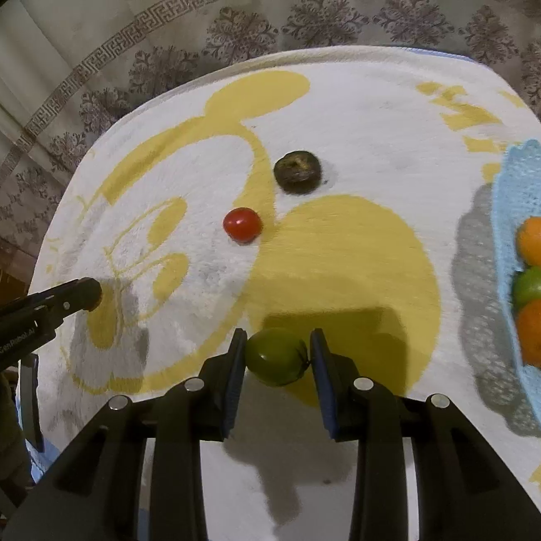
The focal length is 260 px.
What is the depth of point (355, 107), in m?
0.21
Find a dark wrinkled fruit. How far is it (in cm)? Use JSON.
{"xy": [298, 170], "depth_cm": 18.5}
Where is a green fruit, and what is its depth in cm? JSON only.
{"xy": [274, 360], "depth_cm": 10.6}
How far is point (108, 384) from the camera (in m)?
0.20
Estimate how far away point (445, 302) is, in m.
0.14
